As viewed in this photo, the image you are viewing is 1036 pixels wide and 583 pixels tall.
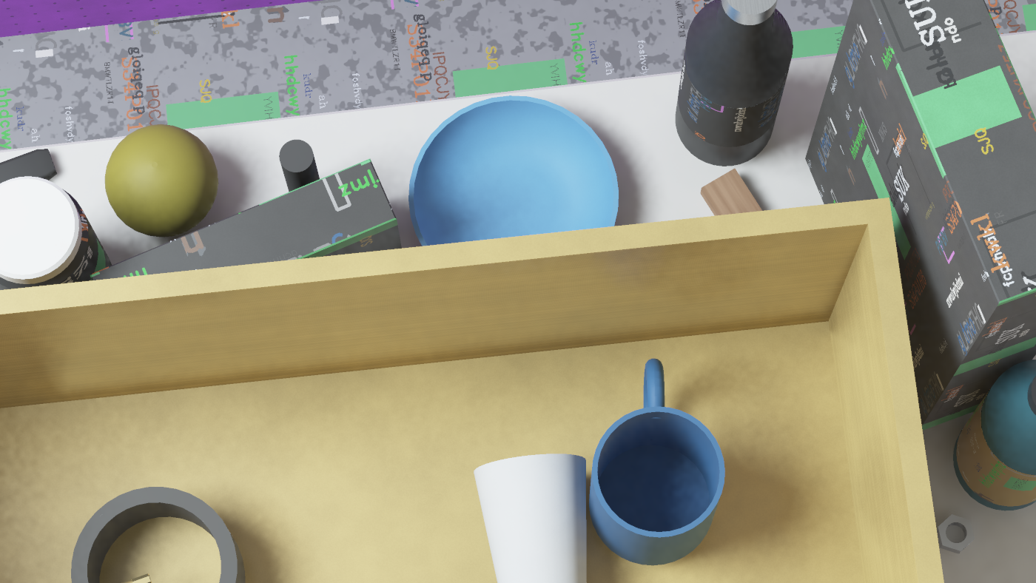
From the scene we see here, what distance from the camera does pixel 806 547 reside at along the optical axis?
1728 mm

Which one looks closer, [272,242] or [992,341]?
[992,341]

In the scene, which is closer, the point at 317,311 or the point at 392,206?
the point at 317,311

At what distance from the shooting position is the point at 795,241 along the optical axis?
5.153ft

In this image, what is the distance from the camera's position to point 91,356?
1653 mm

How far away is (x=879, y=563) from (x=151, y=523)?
1.394 ft

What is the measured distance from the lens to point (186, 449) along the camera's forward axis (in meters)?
1.745

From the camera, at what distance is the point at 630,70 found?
2.520 m

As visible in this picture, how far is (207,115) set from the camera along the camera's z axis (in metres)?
2.513

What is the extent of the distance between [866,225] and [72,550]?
51.2 cm

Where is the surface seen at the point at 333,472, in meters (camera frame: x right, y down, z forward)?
(-0.108, 0.106, 1.741)

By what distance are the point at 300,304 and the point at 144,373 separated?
159 millimetres

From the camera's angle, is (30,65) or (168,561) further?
(30,65)

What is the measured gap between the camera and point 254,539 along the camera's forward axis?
68.17 inches

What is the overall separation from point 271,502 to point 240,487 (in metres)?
0.020

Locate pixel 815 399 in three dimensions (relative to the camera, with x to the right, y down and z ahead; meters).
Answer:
(0.175, 0.064, 1.750)

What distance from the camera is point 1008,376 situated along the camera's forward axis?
1.613 meters
